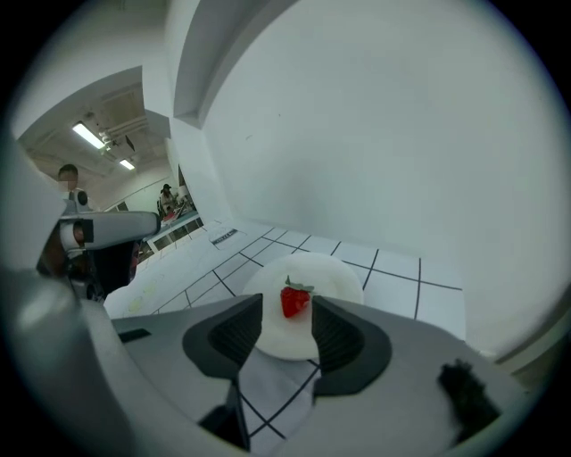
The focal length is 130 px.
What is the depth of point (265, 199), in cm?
52.3
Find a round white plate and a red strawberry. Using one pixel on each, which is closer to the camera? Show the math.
Round white plate: pixel (332, 275), depth ≈ 17.5 cm
Red strawberry: pixel (295, 301), depth ≈ 13.5 cm
Depths: 13.5 < 17.5
Closer to the camera: red strawberry
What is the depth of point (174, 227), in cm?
109.3
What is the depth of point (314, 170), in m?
0.31
